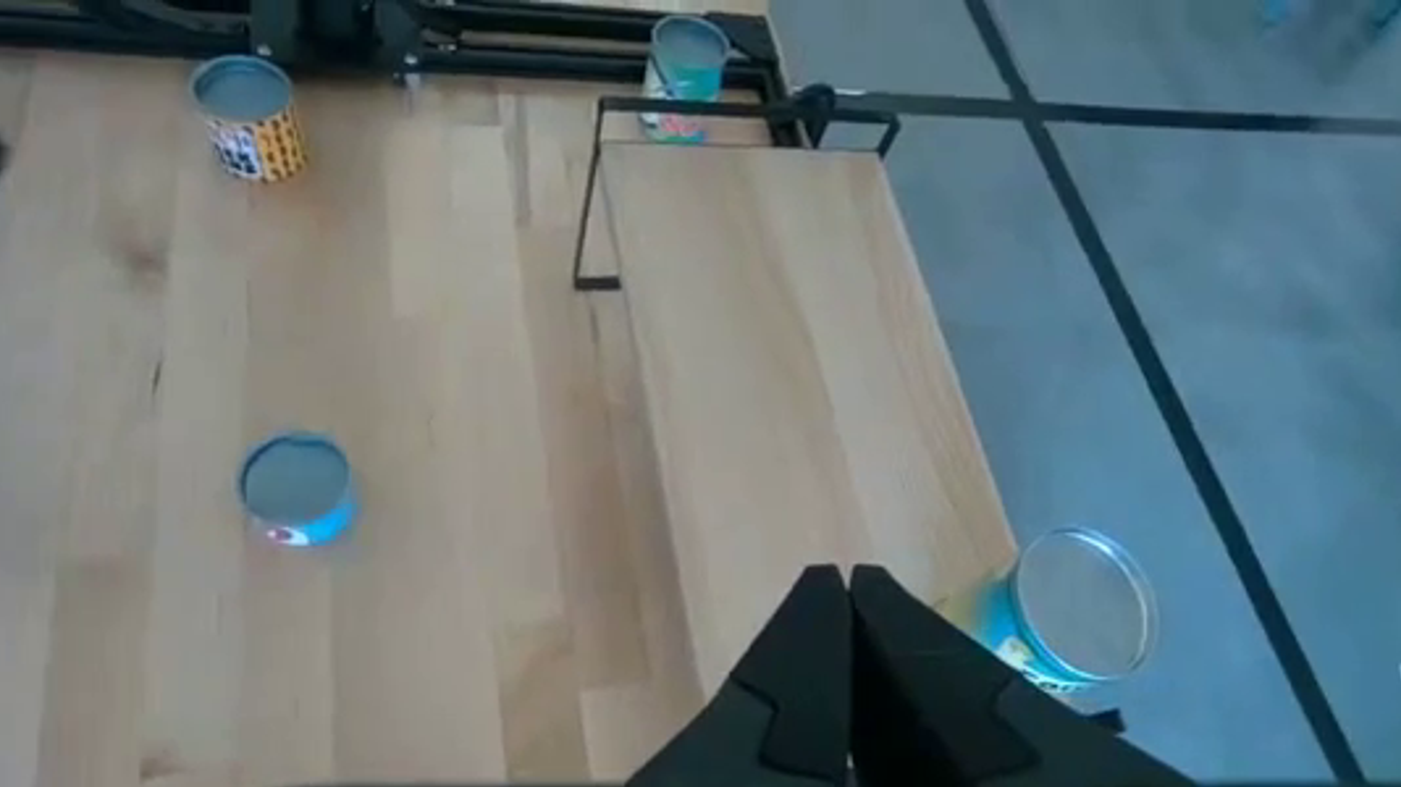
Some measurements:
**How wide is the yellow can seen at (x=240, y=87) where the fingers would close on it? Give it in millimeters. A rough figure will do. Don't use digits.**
Fifty-six millimetres

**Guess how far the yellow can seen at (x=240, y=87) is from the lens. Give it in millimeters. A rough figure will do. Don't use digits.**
Five hundred ninety-one millimetres

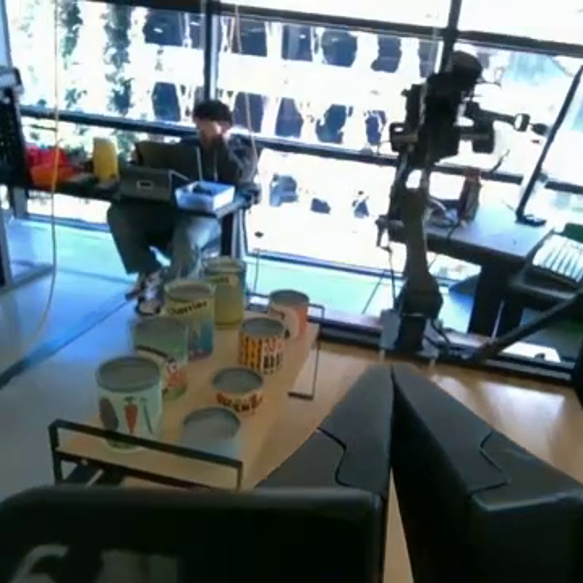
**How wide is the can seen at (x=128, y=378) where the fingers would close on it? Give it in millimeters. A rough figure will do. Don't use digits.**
Fifty-seven millimetres

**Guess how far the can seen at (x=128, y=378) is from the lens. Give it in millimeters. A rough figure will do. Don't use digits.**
Five hundred twenty-nine millimetres

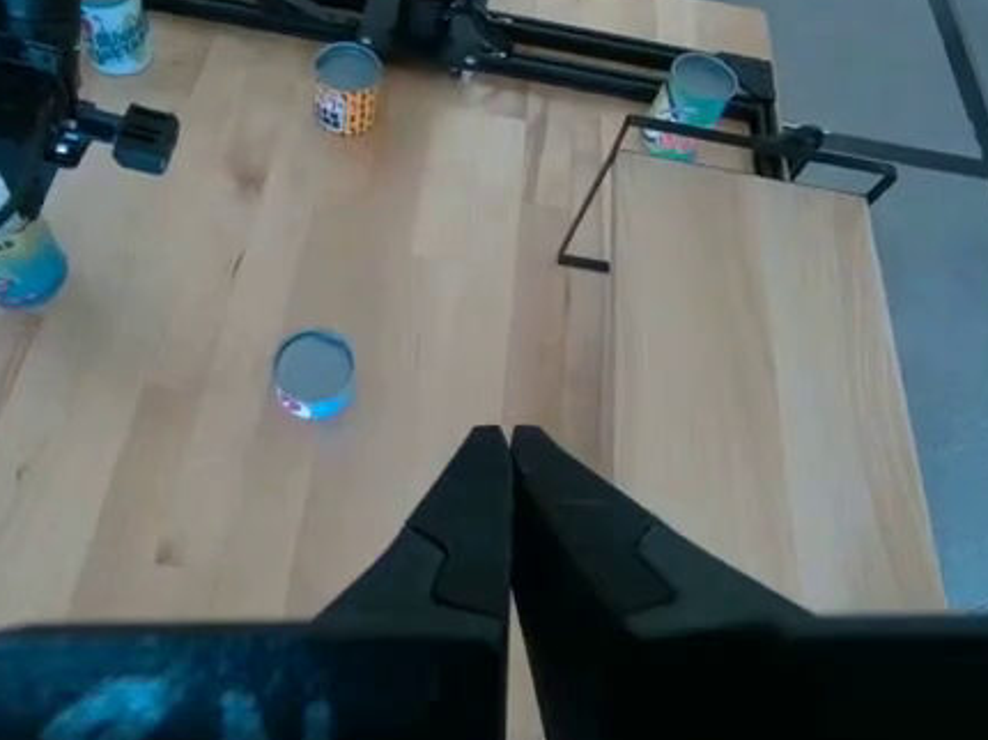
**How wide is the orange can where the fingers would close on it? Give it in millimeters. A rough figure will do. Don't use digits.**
Fifty-seven millimetres

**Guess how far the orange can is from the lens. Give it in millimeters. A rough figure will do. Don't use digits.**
Six hundred eighty-eight millimetres

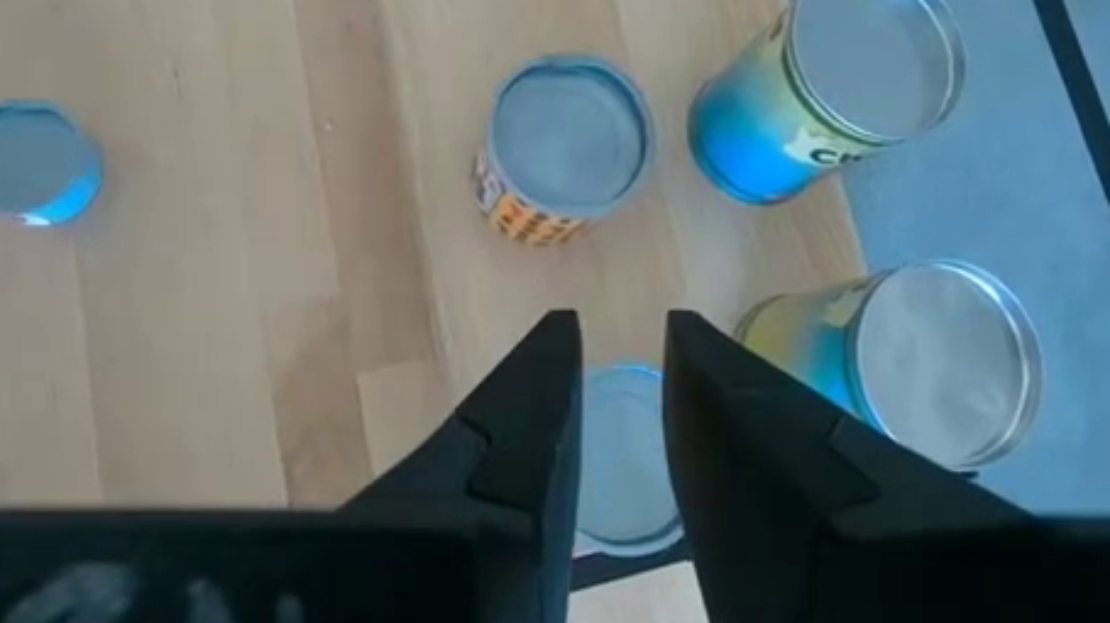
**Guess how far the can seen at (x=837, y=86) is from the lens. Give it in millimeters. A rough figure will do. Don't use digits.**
Two hundred seventy-one millimetres

